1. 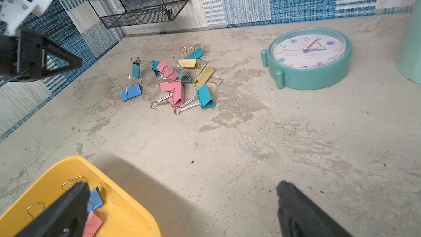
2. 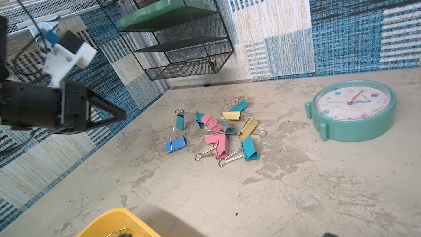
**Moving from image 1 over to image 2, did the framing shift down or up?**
Up

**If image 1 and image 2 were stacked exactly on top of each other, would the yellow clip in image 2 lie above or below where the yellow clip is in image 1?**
Below

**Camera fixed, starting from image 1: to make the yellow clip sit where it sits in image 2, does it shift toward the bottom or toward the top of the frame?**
Toward the bottom

